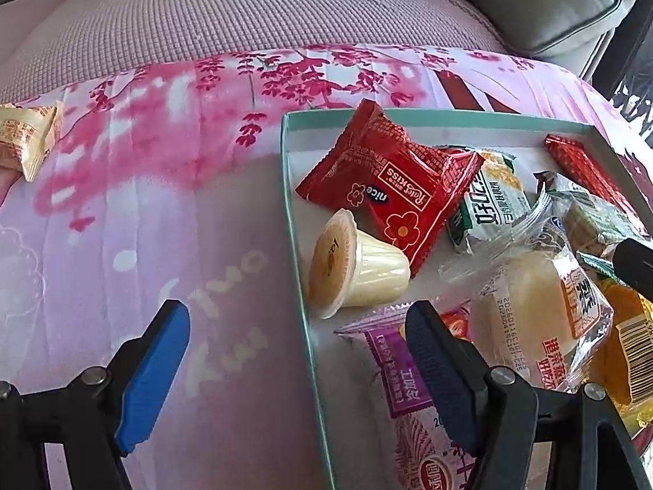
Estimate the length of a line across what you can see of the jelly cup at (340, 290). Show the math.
True size ~ 4.1 cm
Edges: (320, 318), (378, 240)
Size in pixels = sqrt((378 - 320)**2 + (318 - 240)**2) = 97 px
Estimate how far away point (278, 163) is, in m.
0.219
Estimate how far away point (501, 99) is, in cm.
27.7
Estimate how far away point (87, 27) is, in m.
0.338
